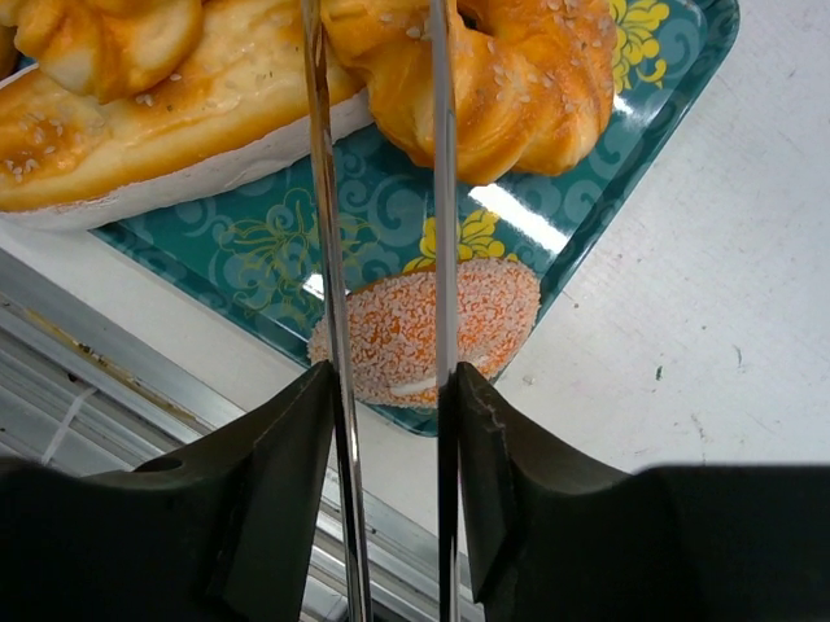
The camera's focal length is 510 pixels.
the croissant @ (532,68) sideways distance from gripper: right by 5.1 cm
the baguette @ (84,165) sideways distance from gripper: left by 13.1 cm
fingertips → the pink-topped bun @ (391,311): 7.3 cm
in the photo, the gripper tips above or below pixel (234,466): above
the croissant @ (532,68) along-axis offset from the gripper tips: 12.0 cm
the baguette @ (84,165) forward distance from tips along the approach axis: 9.8 cm
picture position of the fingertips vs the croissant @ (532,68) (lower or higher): lower
